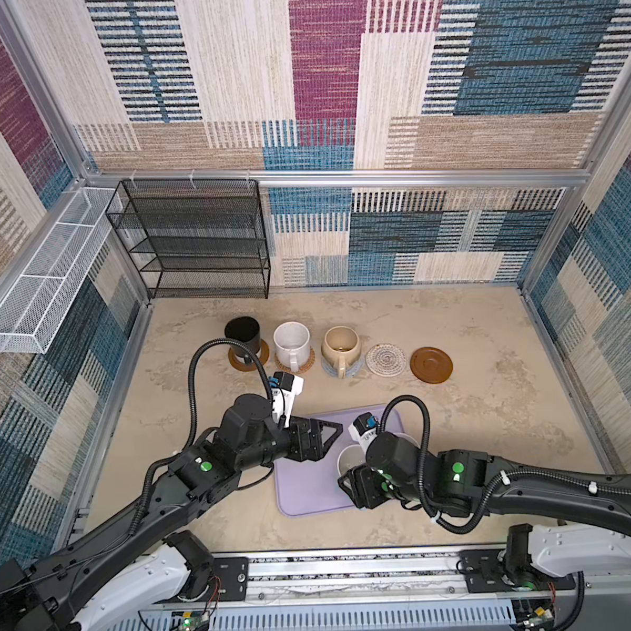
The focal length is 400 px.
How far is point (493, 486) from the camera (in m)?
0.513
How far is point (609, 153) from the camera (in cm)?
90.6
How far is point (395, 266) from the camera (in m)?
1.211
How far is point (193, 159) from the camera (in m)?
0.934
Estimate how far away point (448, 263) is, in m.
1.209
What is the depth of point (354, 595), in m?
0.740
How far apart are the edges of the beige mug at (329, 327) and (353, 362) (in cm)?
10.8
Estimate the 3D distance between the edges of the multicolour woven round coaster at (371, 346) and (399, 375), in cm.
10.7
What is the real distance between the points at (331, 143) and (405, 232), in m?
0.338
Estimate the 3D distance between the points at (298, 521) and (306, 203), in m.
0.755
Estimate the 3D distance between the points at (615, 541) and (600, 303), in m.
0.614
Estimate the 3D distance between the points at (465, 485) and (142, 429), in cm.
74.8
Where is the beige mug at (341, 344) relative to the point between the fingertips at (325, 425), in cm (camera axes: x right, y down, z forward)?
4.4, -14.1, 28.5
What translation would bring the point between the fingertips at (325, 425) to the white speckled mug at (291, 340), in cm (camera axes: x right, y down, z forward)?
-8.6, -15.0, 28.8
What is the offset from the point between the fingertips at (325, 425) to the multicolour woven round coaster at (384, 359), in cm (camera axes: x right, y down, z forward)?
15.8, -9.8, 30.4
